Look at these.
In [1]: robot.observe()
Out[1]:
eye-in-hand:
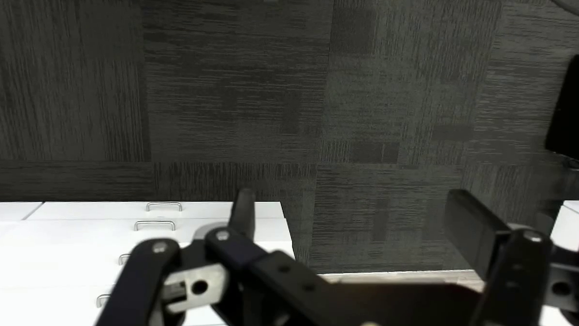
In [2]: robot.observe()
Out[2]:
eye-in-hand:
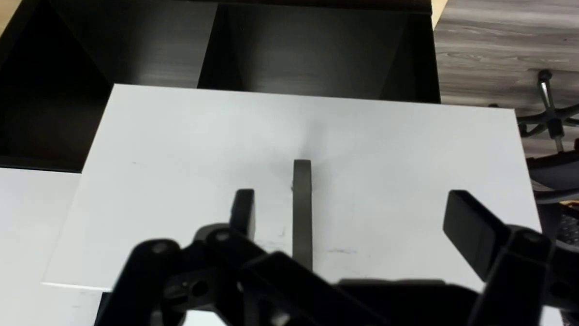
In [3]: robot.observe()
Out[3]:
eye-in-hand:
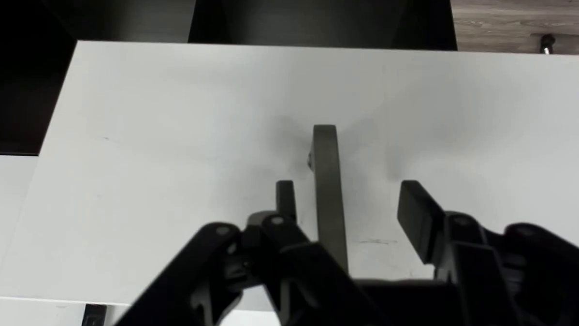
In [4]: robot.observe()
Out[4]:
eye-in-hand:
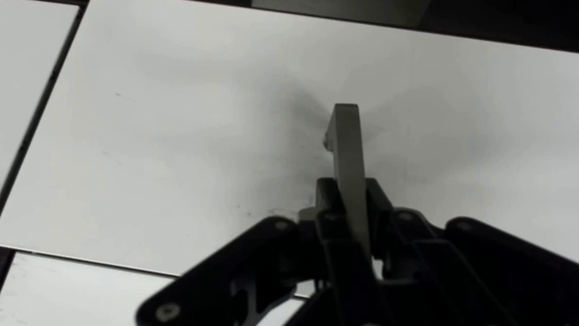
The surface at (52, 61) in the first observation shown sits 1.11 m from the camera.
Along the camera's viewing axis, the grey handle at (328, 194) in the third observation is 0.16 m out.
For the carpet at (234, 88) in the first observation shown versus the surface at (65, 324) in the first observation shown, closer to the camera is the surface at (65, 324) in the first observation shown.
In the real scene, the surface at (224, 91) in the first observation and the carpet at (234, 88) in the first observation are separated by 0.03 m, point to point.
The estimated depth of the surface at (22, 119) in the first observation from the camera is 1.15 m.
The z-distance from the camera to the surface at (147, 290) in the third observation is 0.09 m.
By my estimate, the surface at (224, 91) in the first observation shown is 1.22 m from the camera.
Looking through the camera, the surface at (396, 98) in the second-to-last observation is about 0.22 m away.
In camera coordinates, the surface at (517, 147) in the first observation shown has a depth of 1.52 m.
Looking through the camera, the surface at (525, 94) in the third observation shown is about 0.22 m away.
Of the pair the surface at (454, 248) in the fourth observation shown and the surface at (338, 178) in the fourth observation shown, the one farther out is the surface at (338, 178) in the fourth observation shown.
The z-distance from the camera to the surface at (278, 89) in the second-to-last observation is 0.22 m.
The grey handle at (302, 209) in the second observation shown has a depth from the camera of 0.22 m.
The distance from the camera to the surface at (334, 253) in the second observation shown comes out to 0.23 m.
